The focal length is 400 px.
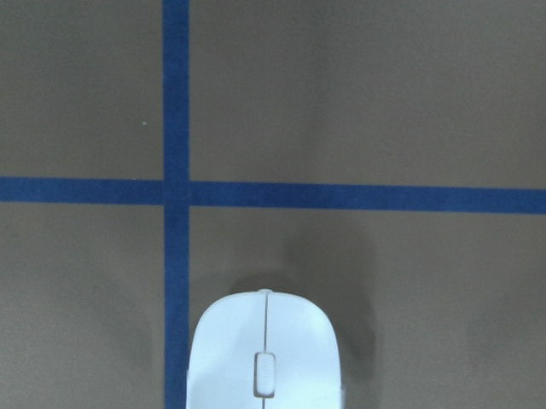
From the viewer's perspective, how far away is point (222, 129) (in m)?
0.154

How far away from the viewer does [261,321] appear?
0.145 metres

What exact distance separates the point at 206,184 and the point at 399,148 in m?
0.077

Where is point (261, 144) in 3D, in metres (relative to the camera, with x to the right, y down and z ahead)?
(-0.004, -0.024, 0.154)

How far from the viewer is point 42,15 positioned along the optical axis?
0.149 meters

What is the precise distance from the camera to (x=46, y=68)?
0.151 m

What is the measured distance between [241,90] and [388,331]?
11.3 cm

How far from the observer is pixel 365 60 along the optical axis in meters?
0.151

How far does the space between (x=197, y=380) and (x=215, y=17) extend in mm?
134

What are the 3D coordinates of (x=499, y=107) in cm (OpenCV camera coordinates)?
(8.7, -3.8, 15.2)

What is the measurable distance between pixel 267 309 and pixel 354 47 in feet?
0.341

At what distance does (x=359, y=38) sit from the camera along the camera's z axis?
15.0cm

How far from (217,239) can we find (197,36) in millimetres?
78

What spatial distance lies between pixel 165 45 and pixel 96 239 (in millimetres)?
81

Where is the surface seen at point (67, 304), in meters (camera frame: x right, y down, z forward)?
(-0.084, 0.040, 0.162)

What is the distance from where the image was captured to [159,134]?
0.505 feet

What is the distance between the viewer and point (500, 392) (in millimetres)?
165

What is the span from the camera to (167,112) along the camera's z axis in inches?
6.02
